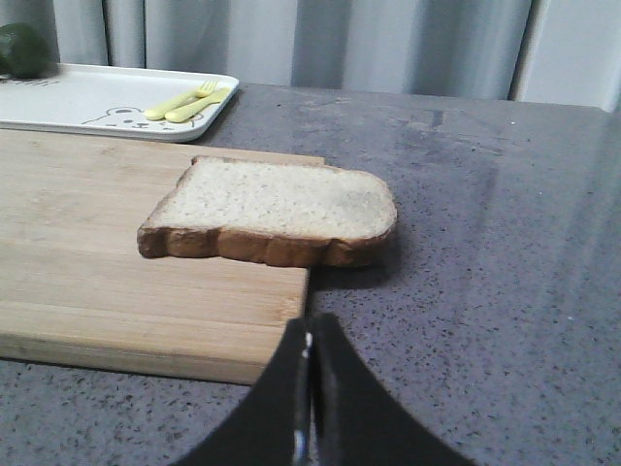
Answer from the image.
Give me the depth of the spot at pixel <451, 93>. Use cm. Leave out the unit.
73.1
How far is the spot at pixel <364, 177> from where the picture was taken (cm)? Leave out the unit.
32.3
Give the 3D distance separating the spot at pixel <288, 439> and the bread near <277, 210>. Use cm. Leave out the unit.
21.3
